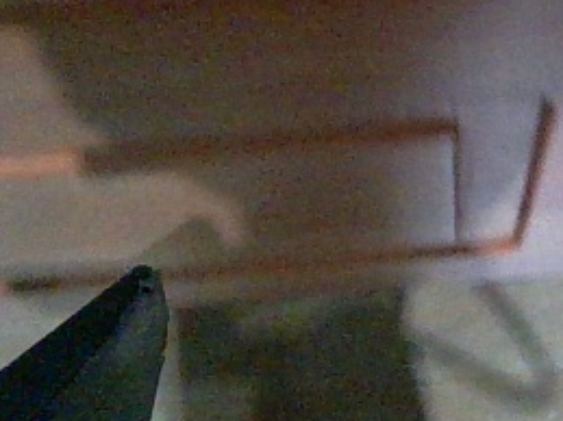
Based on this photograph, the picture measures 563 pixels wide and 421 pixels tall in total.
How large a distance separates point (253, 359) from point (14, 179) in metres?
0.37

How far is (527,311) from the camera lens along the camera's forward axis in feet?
1.53

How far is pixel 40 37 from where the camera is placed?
0.302 ft

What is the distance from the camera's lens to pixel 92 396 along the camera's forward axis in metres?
0.09

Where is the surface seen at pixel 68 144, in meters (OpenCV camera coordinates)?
(-0.027, -0.009, 0.118)

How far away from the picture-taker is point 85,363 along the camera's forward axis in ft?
0.29

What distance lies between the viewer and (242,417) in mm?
484

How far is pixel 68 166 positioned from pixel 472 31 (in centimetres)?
6.2

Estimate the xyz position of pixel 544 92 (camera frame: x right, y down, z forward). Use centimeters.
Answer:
(3.2, -1.4, 10.2)

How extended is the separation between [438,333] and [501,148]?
366mm

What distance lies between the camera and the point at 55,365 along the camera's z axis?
0.09m

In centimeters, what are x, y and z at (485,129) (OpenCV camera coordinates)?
(2.7, -1.1, 11.4)

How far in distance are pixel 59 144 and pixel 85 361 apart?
0.125 ft

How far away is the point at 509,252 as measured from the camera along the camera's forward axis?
17.6 centimetres

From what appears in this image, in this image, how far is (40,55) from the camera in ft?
0.31

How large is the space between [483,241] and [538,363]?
0.32 metres

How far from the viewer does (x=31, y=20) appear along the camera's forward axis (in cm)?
8.9
